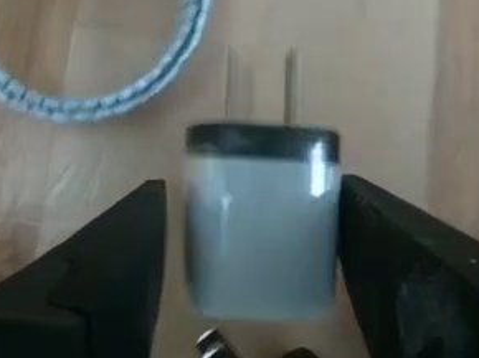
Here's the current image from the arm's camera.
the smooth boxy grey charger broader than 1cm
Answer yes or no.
Yes.
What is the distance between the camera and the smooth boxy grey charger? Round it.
Somewhere near 9cm.
